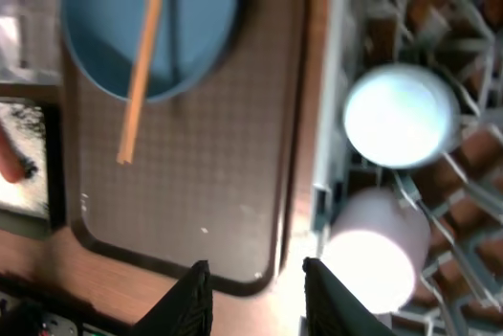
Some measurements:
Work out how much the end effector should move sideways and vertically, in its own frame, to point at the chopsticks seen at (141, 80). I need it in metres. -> 0.107 metres to the left, then 0.027 metres up.
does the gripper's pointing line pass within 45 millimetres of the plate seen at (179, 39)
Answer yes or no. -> No.
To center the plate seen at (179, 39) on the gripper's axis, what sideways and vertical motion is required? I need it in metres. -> 0.079 metres to the left, then 0.061 metres up.
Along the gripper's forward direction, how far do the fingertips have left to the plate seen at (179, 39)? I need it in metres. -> About 0.284 metres.
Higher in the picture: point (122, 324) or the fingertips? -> The fingertips.
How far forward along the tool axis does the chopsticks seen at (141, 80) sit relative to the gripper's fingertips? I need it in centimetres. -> About 23.1 centimetres.
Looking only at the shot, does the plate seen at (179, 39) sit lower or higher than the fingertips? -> Higher.
